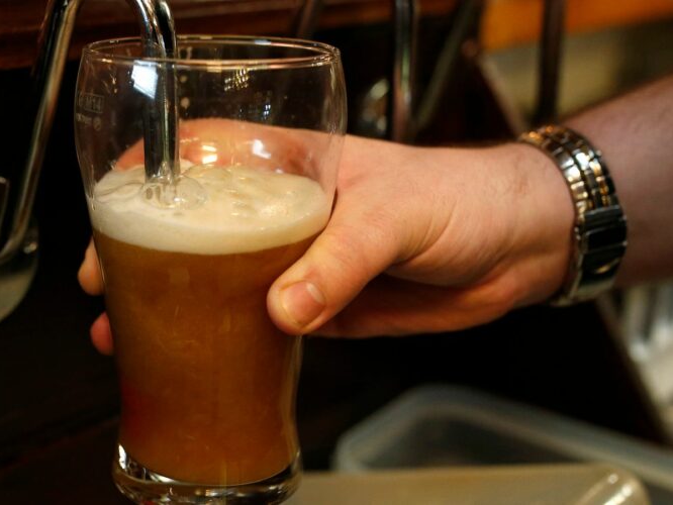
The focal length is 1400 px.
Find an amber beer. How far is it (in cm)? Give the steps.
Location: (206, 321)
Endpoints: (203, 167), (206, 482)
Size in pixels = √((206 − 203)² + (482 − 167)²) = 315 px
Real size ≈ 10.1 cm
Depth = focal length × real size ÷ size in pixels = 1400 × 10.1 ÷ 315 = 44.9 cm
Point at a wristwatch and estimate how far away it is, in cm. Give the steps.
Location: (589, 212)
Endpoints: (569, 129), (599, 293)
Size in pixels = √((599 − 569)² + (293 − 129)²) = 167 px
Real size ≈ 6.9 cm
Depth = focal length × real size ÷ size in pixels = 1400 × 6.9 ÷ 167 = 57.8 cm
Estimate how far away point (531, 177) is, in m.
0.56
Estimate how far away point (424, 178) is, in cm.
50.8
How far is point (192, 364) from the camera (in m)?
0.45
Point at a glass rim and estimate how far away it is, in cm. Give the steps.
Location: (187, 63)
Endpoints: (82, 51), (339, 53)
Size in pixels = √((339 − 82)² + (53 − 51)²) = 257 px
Real size ≈ 8.2 cm
Depth = focal length × real size ÷ size in pixels = 1400 × 8.2 ÷ 257 = 44.7 cm
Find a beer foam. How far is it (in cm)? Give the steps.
Location: (216, 216)
Endpoints: (91, 212), (329, 210)
Size in pixels = √((329 − 91)² + (212 − 210)²) = 238 px
Real size ≈ 7.4 cm
Depth = focal length × real size ÷ size in pixels = 1400 × 7.4 ÷ 238 = 43.5 cm
